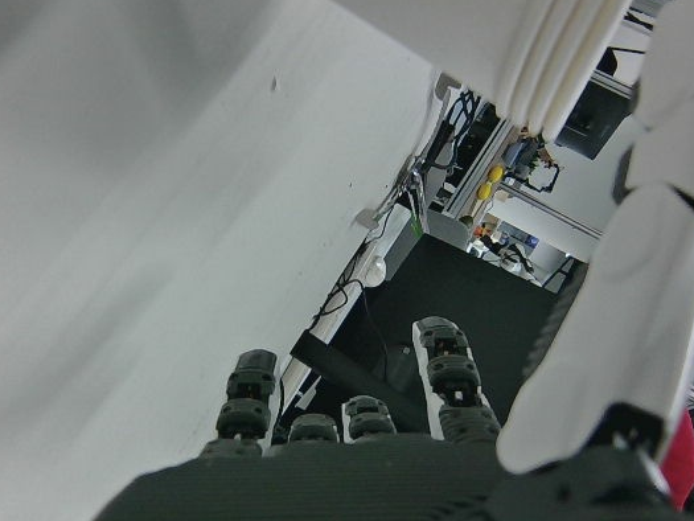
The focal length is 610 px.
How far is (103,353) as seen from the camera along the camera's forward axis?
0.884ft

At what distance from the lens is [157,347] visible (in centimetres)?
31.8

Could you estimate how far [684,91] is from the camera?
10.3 cm

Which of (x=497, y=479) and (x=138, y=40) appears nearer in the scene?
(x=497, y=479)

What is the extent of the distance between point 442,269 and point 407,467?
2.521 ft

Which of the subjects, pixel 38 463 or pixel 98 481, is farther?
pixel 98 481

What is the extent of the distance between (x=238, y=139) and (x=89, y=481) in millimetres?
202

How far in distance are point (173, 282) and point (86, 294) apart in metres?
0.064

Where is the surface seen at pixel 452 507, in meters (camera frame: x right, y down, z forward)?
(0.016, 0.036, 0.089)

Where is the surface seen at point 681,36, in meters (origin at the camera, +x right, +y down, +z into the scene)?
(0.058, -0.039, 0.109)

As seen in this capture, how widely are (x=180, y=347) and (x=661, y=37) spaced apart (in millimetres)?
290

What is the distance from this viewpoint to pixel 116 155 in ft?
0.687

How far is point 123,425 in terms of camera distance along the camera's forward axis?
0.328 metres

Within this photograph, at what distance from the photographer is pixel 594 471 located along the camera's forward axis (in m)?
0.081

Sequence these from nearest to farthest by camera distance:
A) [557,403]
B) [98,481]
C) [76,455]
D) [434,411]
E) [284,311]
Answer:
1. [557,403]
2. [434,411]
3. [76,455]
4. [98,481]
5. [284,311]

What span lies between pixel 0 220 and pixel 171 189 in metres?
0.083

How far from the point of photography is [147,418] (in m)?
0.355

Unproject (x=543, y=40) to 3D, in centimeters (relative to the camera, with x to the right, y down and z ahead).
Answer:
(5.4, -6.1, 17.3)

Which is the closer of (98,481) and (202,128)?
(202,128)

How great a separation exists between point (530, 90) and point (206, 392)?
1.069ft

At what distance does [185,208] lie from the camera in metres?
0.271

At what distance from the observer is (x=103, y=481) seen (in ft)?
1.125

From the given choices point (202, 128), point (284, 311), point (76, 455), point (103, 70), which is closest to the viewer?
point (103, 70)
